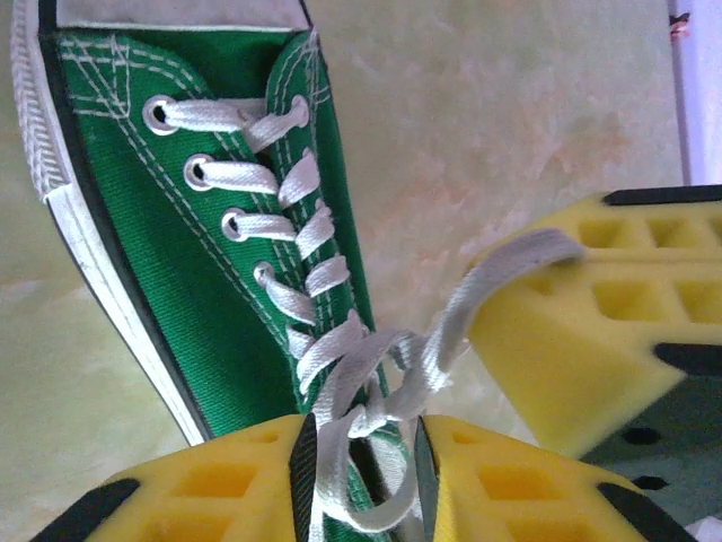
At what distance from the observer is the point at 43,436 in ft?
0.407

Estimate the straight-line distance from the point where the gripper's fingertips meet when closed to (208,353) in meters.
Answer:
0.054

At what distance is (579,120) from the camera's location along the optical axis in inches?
13.26

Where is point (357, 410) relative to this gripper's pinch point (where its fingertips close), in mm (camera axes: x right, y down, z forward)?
(-2, 5, 14)

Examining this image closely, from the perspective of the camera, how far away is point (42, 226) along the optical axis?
0.125 m

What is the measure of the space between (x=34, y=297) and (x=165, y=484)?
0.299 feet

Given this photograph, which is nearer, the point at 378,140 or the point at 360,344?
the point at 360,344

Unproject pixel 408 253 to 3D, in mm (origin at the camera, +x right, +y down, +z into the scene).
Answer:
(23, -8, 217)

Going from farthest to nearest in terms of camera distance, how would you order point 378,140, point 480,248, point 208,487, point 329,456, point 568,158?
point 568,158 > point 480,248 > point 378,140 > point 329,456 > point 208,487

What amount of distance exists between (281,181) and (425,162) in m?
0.120

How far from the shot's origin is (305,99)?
0.134 meters

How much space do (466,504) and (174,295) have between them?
0.092 meters

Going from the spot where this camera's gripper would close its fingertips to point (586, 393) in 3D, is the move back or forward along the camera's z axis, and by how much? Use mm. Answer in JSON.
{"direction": "back", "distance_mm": 20}

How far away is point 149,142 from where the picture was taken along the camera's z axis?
116 mm

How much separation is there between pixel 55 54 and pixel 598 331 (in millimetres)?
133

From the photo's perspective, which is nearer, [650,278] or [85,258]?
[650,278]

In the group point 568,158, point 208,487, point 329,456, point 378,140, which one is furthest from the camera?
point 568,158

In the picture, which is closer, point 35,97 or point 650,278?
point 650,278

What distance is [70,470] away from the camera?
0.128 m

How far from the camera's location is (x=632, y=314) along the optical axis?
0.263ft

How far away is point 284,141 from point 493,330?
78 millimetres

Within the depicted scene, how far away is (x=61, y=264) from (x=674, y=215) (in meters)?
0.158

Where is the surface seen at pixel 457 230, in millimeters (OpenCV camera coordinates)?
(52, -22, 241)

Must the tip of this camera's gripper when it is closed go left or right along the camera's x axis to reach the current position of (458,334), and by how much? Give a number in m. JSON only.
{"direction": "right", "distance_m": 0.021}

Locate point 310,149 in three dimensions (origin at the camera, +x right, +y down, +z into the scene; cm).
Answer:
(-1.5, -3.6, 13.3)

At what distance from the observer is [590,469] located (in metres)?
0.068

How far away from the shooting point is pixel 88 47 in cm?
10.7
